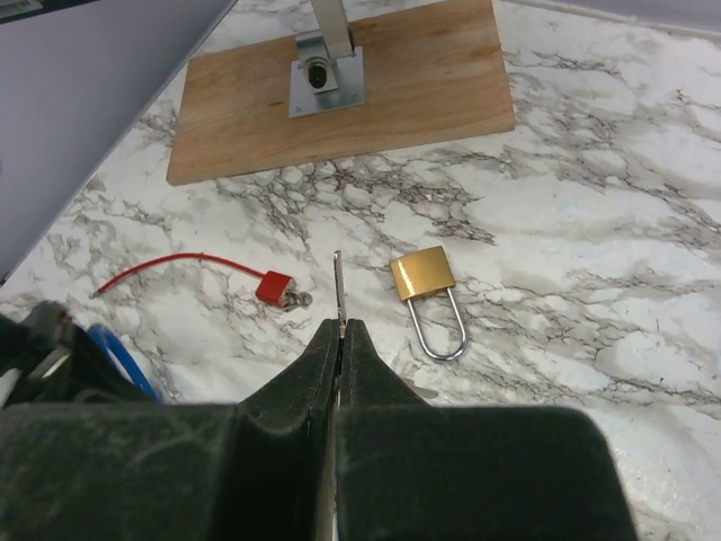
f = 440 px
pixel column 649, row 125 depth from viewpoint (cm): 46.5
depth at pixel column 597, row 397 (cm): 37.9
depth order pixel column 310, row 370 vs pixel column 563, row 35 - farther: pixel column 563, row 35
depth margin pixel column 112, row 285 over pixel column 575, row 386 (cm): 16.2
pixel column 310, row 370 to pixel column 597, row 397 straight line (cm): 36.3
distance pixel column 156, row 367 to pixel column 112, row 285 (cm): 13.5
